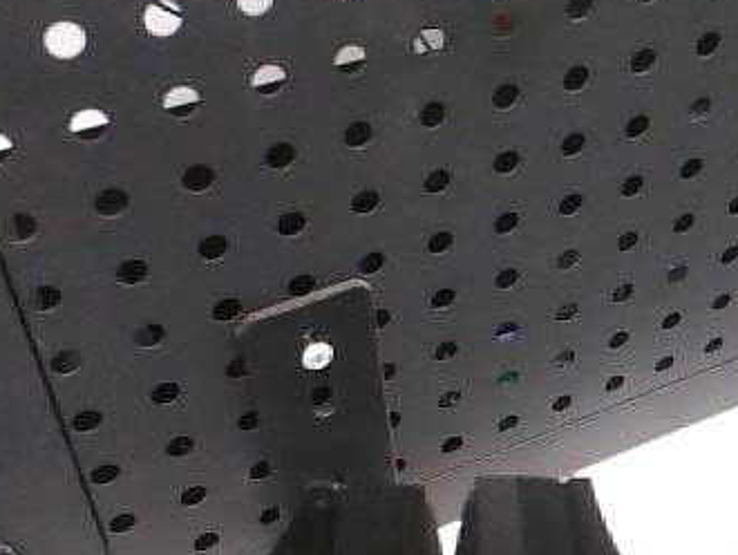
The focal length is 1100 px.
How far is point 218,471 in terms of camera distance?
0.814 ft

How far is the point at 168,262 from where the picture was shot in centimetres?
21.2

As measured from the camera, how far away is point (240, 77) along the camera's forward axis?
19.6 cm

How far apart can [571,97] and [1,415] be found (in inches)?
5.07

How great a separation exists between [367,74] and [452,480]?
121 mm

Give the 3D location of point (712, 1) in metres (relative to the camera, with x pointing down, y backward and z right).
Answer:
(-0.057, -0.224, 0.071)

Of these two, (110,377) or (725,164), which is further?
(725,164)

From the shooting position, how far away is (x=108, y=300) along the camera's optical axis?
0.696 feet

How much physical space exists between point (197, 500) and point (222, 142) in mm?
92

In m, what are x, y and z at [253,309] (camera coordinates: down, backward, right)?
(0.007, -0.226, -0.023)

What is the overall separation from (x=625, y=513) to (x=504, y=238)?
100 mm

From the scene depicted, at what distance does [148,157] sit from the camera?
0.198 m

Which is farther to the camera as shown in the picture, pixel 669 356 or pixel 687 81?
pixel 669 356

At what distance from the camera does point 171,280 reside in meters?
0.215

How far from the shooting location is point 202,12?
0.187 meters

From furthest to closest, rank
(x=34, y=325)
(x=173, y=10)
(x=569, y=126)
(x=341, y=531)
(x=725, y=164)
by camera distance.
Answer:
(x=725, y=164) > (x=569, y=126) > (x=34, y=325) > (x=173, y=10) > (x=341, y=531)

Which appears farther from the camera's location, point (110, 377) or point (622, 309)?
point (622, 309)

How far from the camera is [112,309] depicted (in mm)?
214

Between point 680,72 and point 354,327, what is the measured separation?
0.089 meters

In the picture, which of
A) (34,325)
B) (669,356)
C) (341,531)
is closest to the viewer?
(341,531)

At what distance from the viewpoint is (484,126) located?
0.727ft

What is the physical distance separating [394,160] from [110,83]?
0.057 m

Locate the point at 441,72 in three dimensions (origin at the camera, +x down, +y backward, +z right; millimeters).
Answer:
(-39, -211, 14)
